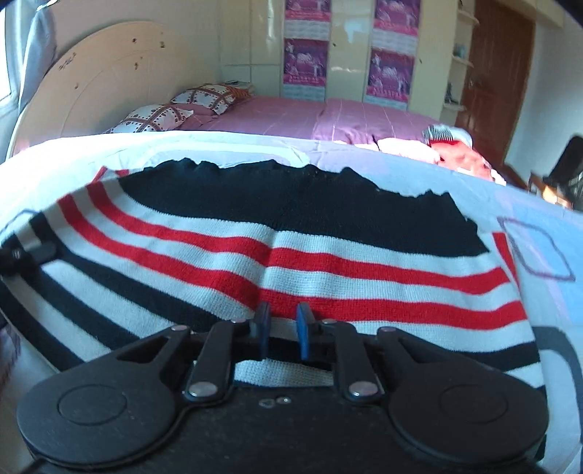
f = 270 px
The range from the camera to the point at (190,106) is 131.4 cm.
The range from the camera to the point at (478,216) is 26.3 cm.
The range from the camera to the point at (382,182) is 29.9 cm.
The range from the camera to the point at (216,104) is 143.4 cm.
